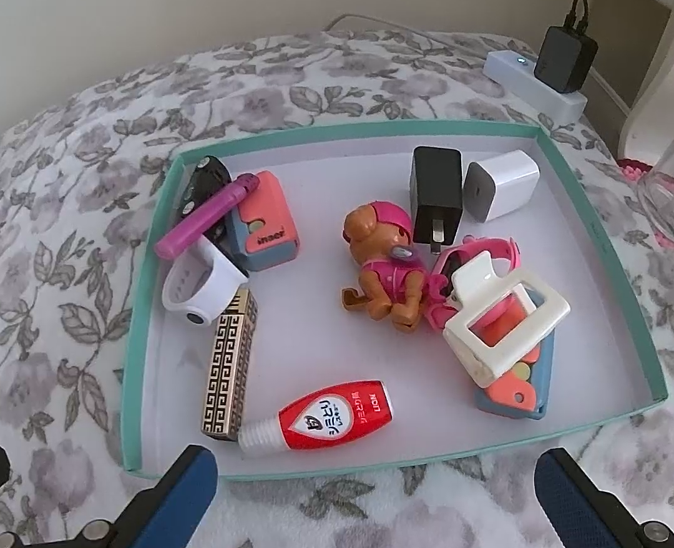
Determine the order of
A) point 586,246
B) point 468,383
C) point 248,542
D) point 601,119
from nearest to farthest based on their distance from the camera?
point 248,542
point 468,383
point 586,246
point 601,119

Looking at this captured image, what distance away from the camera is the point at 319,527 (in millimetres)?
156

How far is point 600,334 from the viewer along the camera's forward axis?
198 millimetres

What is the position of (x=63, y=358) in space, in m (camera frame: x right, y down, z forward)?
(-0.200, 0.051, 0.222)

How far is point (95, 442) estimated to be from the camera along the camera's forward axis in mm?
187

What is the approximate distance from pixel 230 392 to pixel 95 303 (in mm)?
150

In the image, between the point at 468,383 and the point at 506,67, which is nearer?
the point at 468,383

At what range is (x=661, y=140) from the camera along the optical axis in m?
0.28

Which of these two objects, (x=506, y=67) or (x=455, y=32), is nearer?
(x=506, y=67)

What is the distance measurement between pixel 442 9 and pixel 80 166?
511 mm

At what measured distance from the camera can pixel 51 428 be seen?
19.4cm

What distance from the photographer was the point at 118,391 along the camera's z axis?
0.674 feet

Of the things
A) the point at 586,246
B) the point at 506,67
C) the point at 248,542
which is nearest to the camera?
the point at 248,542

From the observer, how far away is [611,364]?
186 mm

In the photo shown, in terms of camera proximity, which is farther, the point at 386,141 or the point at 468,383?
the point at 386,141

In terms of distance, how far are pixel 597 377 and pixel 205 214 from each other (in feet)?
0.83

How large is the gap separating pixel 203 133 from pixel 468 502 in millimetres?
364

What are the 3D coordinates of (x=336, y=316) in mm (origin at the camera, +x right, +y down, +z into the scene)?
(-1, 24, 218)

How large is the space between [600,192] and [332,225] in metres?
0.23

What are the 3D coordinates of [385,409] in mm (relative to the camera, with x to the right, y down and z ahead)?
(22, 62, 168)

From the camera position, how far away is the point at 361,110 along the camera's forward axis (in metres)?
0.34

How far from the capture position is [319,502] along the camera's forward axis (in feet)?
0.54

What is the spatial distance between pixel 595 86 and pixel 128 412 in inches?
23.75
